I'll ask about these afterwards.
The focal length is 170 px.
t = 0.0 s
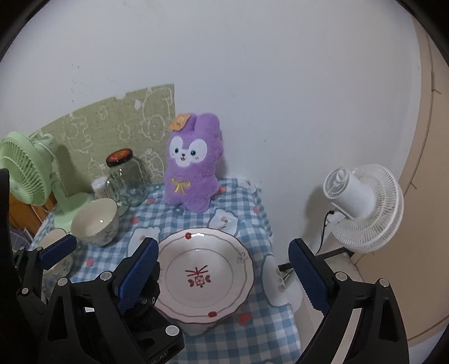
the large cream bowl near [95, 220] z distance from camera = 32.2 centimeters
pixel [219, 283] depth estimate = 25.6 centimeters
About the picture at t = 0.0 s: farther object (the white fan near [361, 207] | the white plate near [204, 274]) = the white fan
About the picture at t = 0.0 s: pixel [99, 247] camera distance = 30.5 centimeters
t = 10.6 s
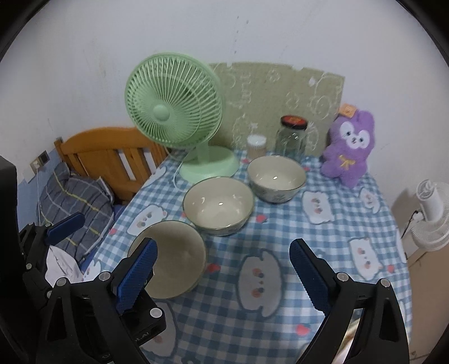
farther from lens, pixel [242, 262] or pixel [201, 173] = pixel [201, 173]
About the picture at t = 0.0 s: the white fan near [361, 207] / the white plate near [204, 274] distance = 43.7 centimeters
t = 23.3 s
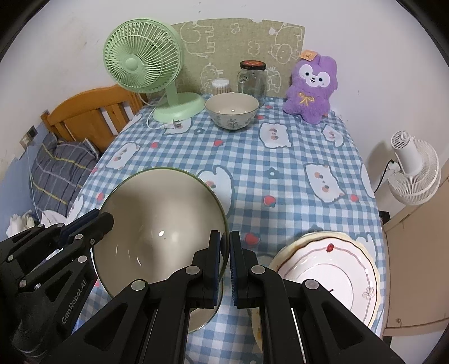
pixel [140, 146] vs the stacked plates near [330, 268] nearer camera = the stacked plates near [330, 268]
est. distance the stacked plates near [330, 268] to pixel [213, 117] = 37.0 centimeters
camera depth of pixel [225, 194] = 30.9 centimeters
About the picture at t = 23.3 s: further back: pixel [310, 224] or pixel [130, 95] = pixel [130, 95]
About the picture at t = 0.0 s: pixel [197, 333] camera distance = 18.8 centimeters
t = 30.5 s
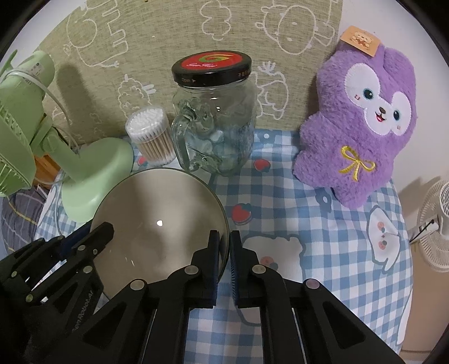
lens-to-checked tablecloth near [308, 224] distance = 18.0 centimeters
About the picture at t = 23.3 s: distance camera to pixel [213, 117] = 36.1 centimeters
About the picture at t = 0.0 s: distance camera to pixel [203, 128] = 34.9 centimeters
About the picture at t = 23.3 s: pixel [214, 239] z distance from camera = 10.7 centimeters
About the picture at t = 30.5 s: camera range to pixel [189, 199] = 15.4 centimeters
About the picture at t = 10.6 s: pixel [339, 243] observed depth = 27.8 centimeters
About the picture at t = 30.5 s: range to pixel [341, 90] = 11.8 centimeters
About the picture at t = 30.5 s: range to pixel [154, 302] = 6.0 centimeters
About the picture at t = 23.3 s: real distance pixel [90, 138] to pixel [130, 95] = 48.8 centimeters
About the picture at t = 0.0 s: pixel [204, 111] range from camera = 38.5 centimeters
